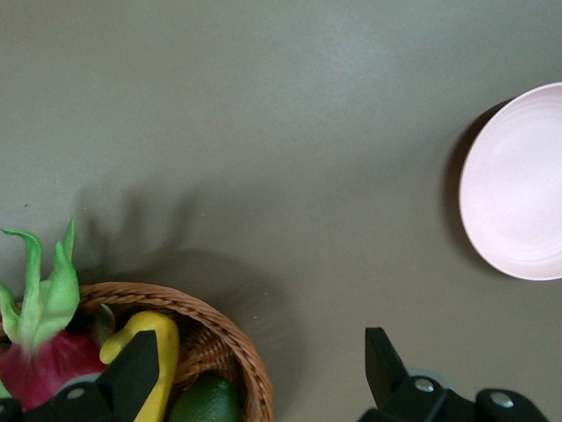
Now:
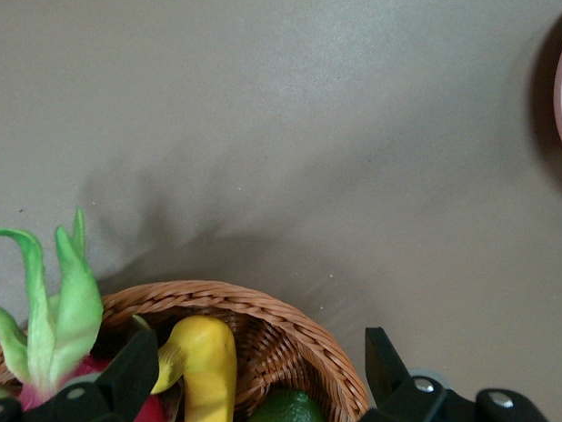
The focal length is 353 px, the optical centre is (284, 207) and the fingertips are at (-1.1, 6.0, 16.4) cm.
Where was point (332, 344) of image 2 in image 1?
[250, 348]
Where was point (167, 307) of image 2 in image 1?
[129, 302]
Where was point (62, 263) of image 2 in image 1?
[55, 264]
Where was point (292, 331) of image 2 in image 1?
[221, 334]
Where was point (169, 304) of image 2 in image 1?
[131, 299]
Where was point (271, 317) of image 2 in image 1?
[206, 321]
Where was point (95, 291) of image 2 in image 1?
[76, 286]
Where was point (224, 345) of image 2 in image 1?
[167, 336]
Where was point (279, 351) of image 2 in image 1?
[215, 347]
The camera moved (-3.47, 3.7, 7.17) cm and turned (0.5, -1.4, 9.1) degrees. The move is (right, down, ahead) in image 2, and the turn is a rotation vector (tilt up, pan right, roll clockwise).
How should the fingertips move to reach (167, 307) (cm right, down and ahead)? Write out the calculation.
In image 1: (129, 302)
Lens distortion: small
Without the rotation = (129, 302) rotated by (-0.5, 1.4, -9.1) degrees = (156, 327)
Disparity in y = 327 - 307 = 20 px
Pixels from centre = 327 - 207 = 120 px
Depth = (focal length × move down - pixels from centre × move ahead) / disparity = (353 × 3.7 - 120 × 7.17) / 20 = (1306.1 - 860.4) / 20 = 445.7 / 20 = 22.3 cm
Right of the camera = (x - centre x) × depth / focal length = (167 - 284) × 22.3 / 353 = -7.4 cm
Down from the camera = (y - centre y) × depth / focal length = (307 - 207) × 22.3 / 353 = 6.3 cm
From the fingertips = (right, down, depth) - fingertips = (-7.4, 6.3, 22.3) - (-1.1, 6.0, 16.4) = (-6.3, 0.3, 5.9) cm
Between the fingers? no
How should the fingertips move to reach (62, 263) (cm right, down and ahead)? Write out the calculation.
In image 1: (55, 264)
Lens distortion: small
Without the rotation = (55, 264) rotated by (-0.5, 1.4, -9.1) degrees = (79, 301)
Disparity in y = 301 - 263 = 38 px
Pixels from centre = 301 - 207 = 94 px
Depth = (focal length × move down - pixels from centre × move ahead) / disparity = (353 × 3.7 - 94 × 7.17) / 38 = (1306.1 - 673.98) / 38 = 632.12 / 38 = 16.6 cm
Right of the camera ≈ -10.6 cm
Down from the camera ≈ 2.7 cm
From the fingertips = (right, down, depth) - fingertips = (-10.6, 2.7, 16.6) - (-1.1, 6.0, 16.4) = (-9.5, -3.3, 0.2) cm
Between the fingers? no
